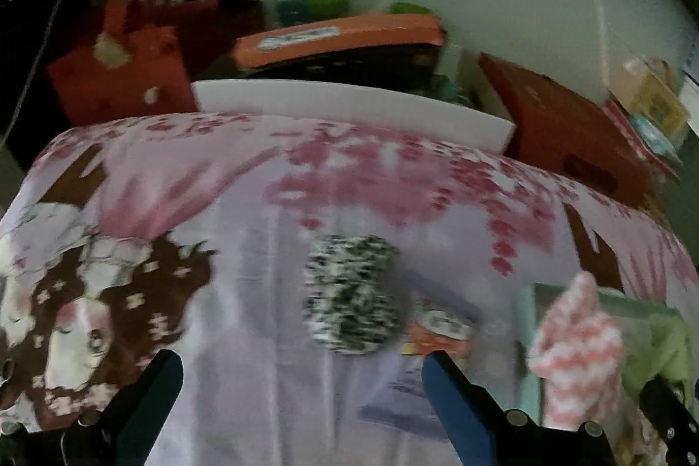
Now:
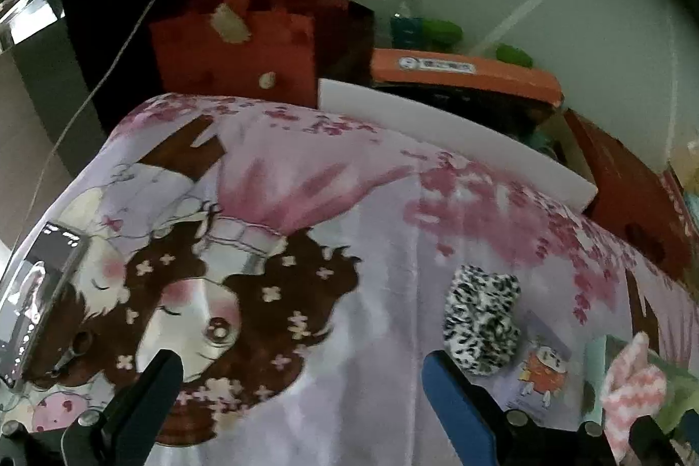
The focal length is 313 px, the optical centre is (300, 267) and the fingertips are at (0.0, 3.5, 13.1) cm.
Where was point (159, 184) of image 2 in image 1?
[54, 218]
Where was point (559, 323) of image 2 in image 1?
[468, 279]
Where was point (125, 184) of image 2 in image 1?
[28, 224]
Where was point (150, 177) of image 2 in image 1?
[47, 214]
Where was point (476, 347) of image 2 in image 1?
[336, 324]
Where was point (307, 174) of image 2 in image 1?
[175, 178]
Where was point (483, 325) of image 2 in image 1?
[335, 298]
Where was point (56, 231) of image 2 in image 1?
out of view
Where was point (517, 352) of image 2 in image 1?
[400, 322]
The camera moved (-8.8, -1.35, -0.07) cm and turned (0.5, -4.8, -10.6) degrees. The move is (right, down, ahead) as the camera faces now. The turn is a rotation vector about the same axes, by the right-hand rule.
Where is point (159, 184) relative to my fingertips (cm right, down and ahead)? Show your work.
Same point in image 1: (54, 218)
Lens distortion: too large to triangulate
Estimated depth ≈ 27.2 cm
Right of the camera ≈ -13.5 cm
Down from the camera ≈ -8.0 cm
From the fingertips = (right, down, depth) - fingertips = (-13.5, -8.0, 27.2) - (0.0, 3.5, 13.1) = (-13.5, -11.5, 14.1) cm
Between the fingers? no
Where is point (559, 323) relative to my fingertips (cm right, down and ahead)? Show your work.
Same point in image 1: (468, 279)
Lens distortion: too large to triangulate
Estimated depth ≈ 20.6 cm
Right of the camera ≈ 23.3 cm
Down from the camera ≈ 5.0 cm
From the fingertips = (right, down, depth) - fingertips = (23.3, 5.0, 20.6) - (0.0, 3.5, 13.1) = (23.3, 1.5, 7.5) cm
Between the fingers? no
